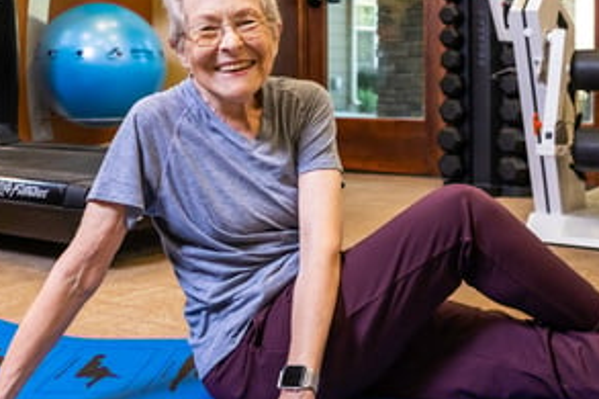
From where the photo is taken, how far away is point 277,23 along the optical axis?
1.31 metres

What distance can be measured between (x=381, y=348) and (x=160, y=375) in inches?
19.4

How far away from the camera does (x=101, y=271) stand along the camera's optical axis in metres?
1.27

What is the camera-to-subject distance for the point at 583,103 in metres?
4.02

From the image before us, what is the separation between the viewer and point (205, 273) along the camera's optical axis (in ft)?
4.46

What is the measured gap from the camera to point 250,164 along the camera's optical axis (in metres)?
1.32

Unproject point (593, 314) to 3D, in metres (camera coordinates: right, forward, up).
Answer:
(0.46, 1.37, -0.18)

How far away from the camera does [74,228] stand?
254 centimetres

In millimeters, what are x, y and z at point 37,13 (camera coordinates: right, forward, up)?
(-1279, 4523, 914)

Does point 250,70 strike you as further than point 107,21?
No

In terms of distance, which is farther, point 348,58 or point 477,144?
point 348,58

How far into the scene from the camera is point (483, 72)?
12.3 ft

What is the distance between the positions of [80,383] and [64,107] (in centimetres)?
307

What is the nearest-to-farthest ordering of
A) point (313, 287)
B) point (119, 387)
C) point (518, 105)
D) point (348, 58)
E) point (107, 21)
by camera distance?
1. point (313, 287)
2. point (119, 387)
3. point (518, 105)
4. point (107, 21)
5. point (348, 58)

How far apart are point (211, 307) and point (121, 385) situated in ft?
1.08

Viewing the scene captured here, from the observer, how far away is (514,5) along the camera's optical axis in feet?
9.14

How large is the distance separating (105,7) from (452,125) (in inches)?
71.9

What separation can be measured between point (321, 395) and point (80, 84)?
325cm

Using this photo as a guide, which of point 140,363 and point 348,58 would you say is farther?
point 348,58

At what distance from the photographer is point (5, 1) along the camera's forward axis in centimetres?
372

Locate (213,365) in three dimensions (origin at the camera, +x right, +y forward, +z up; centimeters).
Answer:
(-13, 134, -25)

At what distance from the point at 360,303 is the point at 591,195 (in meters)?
2.52

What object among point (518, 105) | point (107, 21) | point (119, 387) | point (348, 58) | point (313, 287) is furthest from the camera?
point (348, 58)
